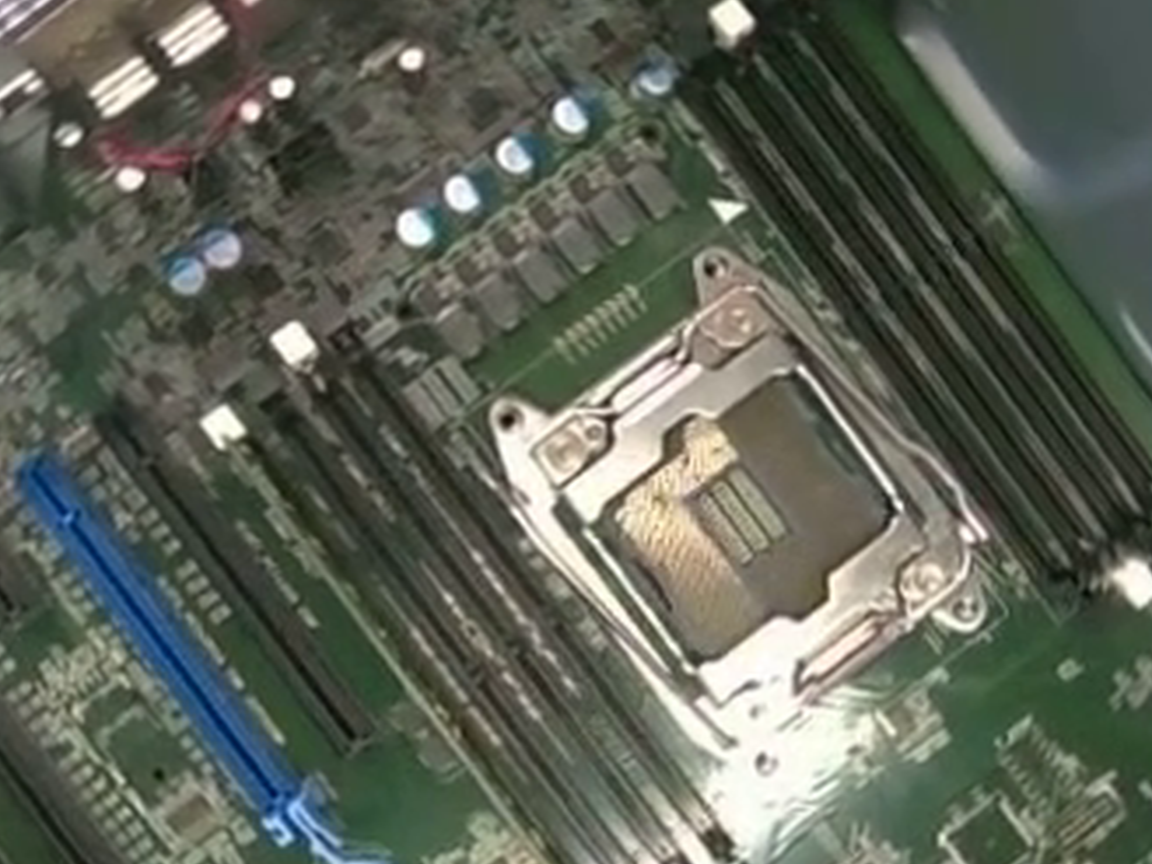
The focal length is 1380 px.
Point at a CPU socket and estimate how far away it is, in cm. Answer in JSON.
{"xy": [737, 498], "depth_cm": 30.3}
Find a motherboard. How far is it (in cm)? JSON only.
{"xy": [565, 463], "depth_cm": 29.8}
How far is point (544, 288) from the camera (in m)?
0.298
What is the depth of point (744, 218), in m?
0.306
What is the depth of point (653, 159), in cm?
30.4
